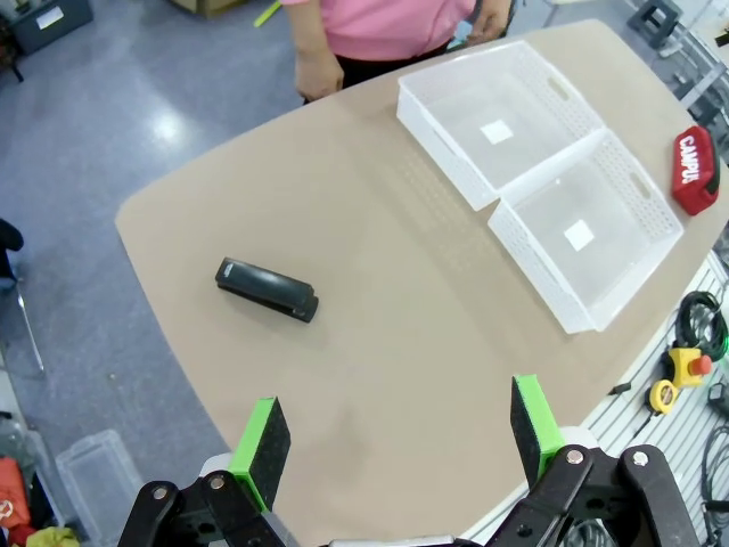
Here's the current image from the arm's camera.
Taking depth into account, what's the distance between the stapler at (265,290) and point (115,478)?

1203 millimeters

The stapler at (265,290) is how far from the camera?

434 millimeters

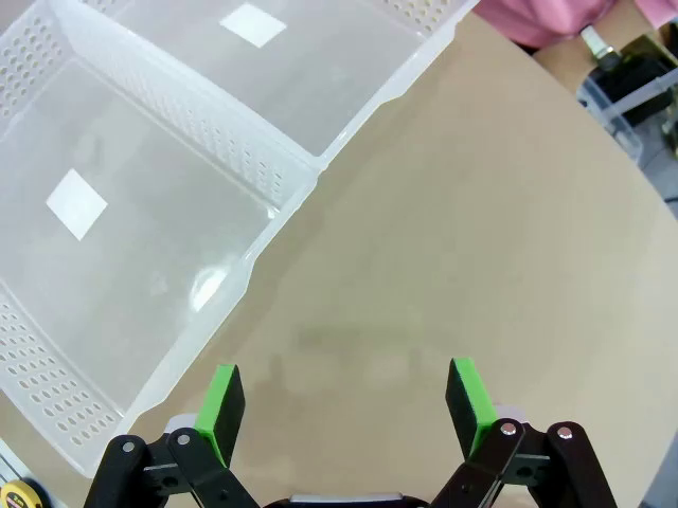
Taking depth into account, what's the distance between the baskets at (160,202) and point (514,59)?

352 millimeters

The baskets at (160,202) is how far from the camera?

252 millimeters

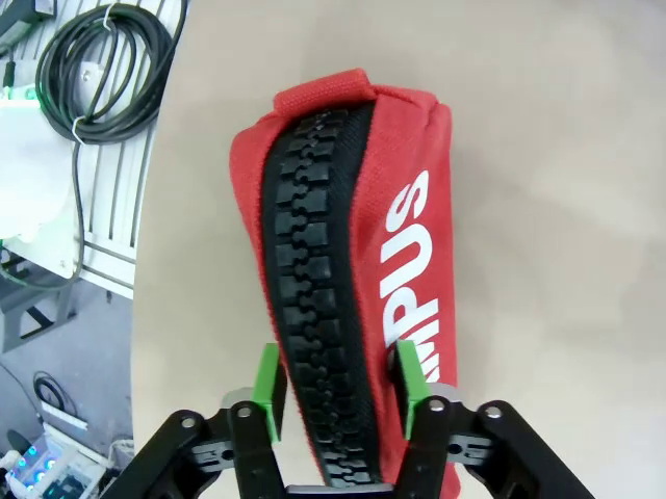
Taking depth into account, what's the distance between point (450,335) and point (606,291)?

110 millimeters

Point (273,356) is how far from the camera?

132 millimeters

